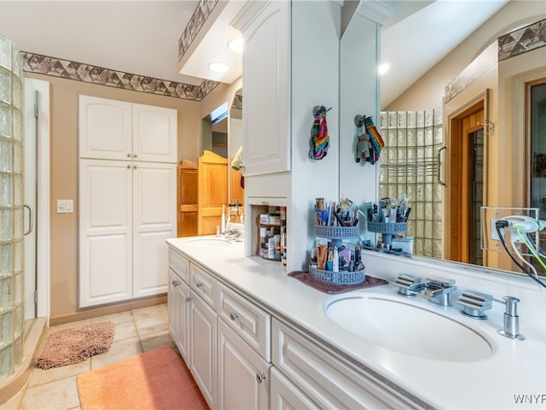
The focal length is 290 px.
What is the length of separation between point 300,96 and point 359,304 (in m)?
0.90

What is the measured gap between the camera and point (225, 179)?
2.71 meters

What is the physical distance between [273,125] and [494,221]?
3.02ft

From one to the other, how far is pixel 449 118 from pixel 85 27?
96.5 inches

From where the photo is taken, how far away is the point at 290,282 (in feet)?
3.73

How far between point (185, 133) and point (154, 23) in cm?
122

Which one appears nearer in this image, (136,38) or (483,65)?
(483,65)

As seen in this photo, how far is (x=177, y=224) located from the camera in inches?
119

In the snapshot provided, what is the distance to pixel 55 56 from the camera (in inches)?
97.0

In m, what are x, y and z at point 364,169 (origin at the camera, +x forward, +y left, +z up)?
(1.37, -0.43, 0.17)

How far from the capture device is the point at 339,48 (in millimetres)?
1407

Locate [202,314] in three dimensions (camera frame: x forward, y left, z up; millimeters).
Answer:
(1440, 359, -557)

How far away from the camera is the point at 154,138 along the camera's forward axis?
2.86m

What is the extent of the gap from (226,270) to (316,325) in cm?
64

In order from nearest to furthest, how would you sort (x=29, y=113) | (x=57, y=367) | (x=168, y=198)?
(x=57, y=367) → (x=29, y=113) → (x=168, y=198)

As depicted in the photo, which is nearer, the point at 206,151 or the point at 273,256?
the point at 273,256

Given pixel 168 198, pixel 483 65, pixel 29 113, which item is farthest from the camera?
pixel 168 198

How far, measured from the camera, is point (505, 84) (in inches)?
34.8

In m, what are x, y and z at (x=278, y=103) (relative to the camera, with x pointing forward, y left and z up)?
(1.32, -0.02, 0.47)

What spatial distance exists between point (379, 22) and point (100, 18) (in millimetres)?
1847

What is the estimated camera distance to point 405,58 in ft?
4.12

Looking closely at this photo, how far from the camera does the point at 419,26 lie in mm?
1190

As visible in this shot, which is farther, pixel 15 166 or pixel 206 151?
pixel 206 151
